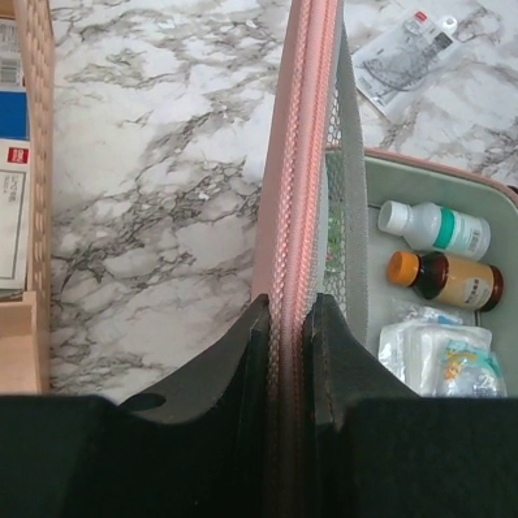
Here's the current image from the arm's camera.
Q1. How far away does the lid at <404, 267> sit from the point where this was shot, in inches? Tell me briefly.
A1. 17.3 in, roughly.

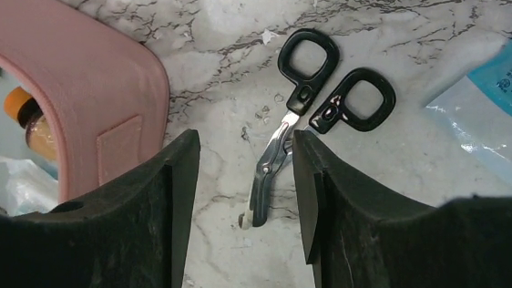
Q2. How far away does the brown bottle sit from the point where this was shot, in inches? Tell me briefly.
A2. 9.8 in, roughly.

